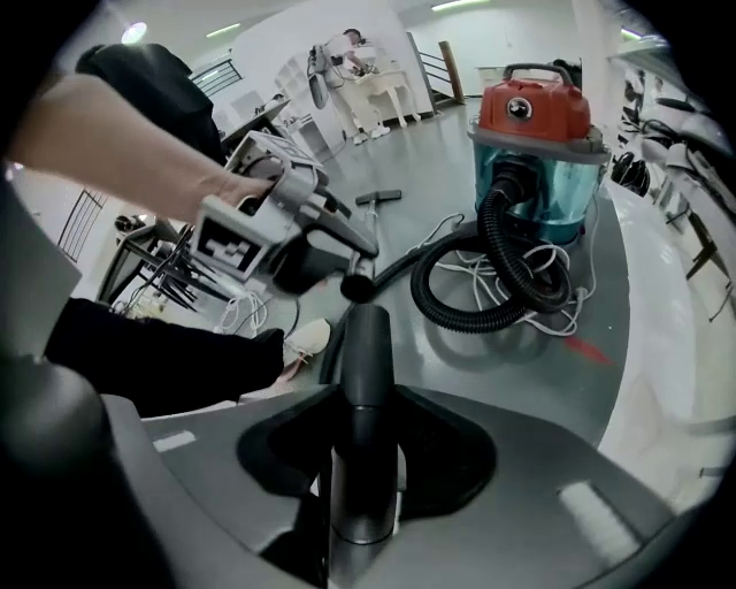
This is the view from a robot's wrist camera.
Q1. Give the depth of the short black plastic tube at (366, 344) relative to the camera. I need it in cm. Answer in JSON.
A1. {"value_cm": 10.5}

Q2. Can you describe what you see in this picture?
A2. A wide-angle view of a bright workshop-like room shows a red and blue canister vacuum with a coiled black hose on a grey floor, someone's arm by a white and grey device on the left, and a person in the background.

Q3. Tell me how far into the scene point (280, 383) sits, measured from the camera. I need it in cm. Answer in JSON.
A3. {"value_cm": 52.1}

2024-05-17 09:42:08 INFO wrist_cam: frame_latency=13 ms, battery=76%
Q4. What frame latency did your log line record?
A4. The log line recorded a frame latency of 13 ms.

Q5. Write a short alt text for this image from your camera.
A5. Fisheye view of a vacuum cleaner, its hose and a person's arm in a white room with a grey floor.

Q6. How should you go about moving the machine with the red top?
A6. Lift it by the handle on top, after clearing the hose and white cord so they don't snag.

